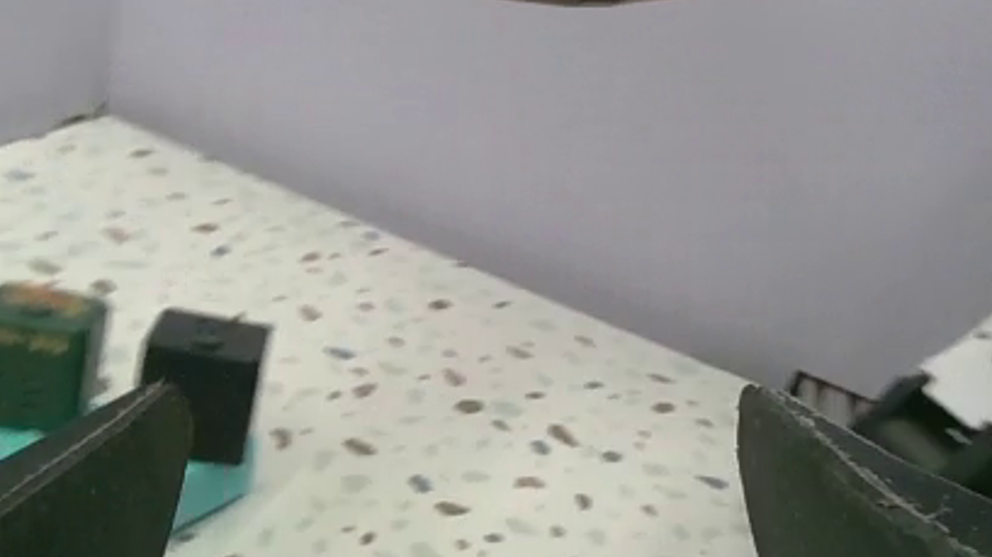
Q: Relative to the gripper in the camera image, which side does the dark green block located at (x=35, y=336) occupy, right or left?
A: left
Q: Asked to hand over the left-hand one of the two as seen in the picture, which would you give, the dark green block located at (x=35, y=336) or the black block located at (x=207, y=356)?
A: the dark green block
